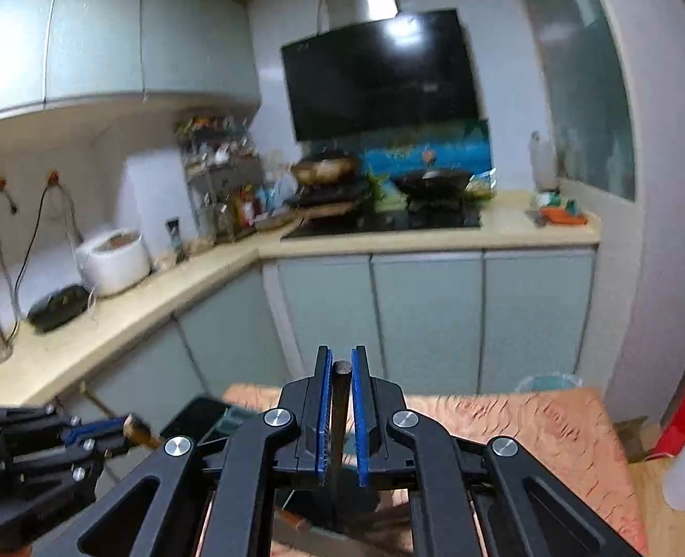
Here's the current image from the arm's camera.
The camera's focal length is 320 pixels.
[request] Which of the surface at (570, 86) and the surface at (517, 408) is at the front, depth-wise?
(A) the surface at (570, 86) (B) the surface at (517, 408)
[reply] (B) the surface at (517, 408)
[request] How much distance separates the camera from the surface at (92, 150)?
(A) 5337 mm (B) 1758 mm (C) 3063 mm (D) 1009 mm
[reply] (D) 1009 mm
[request] Depth ordering question: the surface at (484, 83) in front of the surface at (518, 396) relative to the camera?
(A) Yes (B) No
[reply] (B) No
[request] From where this photo was taken, how far away is the surface at (272, 413)?
(A) 9 mm (B) 39 mm (C) 19 mm (D) 79 mm
[reply] (D) 79 mm
